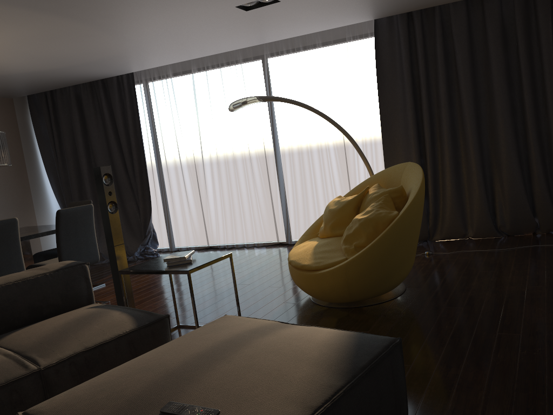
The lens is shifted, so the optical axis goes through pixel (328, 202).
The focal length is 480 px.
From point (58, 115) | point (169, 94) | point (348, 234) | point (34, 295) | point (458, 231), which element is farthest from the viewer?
point (58, 115)

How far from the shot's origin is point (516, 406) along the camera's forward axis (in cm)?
204

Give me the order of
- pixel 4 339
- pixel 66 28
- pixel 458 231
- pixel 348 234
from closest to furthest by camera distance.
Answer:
pixel 4 339, pixel 348 234, pixel 66 28, pixel 458 231

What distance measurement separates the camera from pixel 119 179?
6844 millimetres

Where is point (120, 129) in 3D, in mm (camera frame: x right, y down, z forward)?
(-2926, -1024, 6683)

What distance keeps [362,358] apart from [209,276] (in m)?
3.60

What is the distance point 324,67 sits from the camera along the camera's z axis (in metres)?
5.82

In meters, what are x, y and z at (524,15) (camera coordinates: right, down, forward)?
(1.93, -1.85, 4.70)

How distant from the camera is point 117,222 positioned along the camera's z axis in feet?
11.4

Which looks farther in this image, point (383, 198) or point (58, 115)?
point (58, 115)

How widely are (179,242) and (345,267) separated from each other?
4329 mm

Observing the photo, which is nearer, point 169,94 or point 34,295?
point 34,295

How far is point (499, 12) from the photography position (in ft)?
15.6

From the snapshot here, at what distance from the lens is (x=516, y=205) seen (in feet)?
16.6

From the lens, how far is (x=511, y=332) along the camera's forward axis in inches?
110

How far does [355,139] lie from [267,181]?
52.5 inches

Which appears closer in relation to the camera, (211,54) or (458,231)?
(458,231)

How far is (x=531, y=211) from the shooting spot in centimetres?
507

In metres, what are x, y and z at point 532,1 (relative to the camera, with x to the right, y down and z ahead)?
(2.02, -1.99, 4.72)

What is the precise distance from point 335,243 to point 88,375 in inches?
77.5

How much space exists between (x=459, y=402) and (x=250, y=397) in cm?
105

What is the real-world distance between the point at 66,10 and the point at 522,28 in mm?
4083

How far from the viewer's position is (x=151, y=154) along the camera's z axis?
6.79 metres
